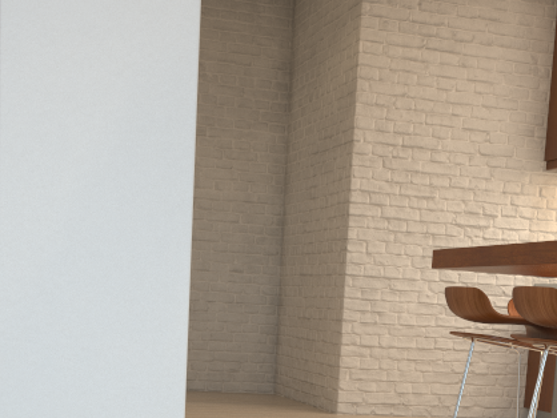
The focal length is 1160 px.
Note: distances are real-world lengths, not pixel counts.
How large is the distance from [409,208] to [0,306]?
5.10m

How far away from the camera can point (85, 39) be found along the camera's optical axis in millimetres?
2823

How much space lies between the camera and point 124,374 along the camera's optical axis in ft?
9.15

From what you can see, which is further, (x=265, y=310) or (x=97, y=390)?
(x=265, y=310)

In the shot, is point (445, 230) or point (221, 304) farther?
point (221, 304)

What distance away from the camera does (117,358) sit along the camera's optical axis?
9.15 ft

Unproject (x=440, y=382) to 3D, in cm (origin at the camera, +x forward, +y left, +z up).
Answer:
(759, -106, -111)

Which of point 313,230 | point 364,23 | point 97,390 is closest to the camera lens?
point 97,390

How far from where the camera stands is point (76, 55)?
111 inches

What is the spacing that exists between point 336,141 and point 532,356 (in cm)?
190

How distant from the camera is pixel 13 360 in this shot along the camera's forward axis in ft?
8.94

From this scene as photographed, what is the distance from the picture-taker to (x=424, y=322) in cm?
758

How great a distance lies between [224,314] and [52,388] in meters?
6.09

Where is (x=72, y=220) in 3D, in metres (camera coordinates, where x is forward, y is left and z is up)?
(2.78, 0.47, -0.03)

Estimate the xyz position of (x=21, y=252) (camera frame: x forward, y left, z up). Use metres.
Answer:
(2.75, 0.59, -0.10)

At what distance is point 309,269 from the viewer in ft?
27.0

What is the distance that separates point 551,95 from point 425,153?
3.10 ft

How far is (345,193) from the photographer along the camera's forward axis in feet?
24.9

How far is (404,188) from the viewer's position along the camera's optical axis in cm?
760

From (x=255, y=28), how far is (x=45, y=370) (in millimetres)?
6507

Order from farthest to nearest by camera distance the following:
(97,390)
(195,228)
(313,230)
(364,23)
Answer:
(195,228) > (313,230) > (364,23) > (97,390)

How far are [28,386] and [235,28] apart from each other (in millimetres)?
6481
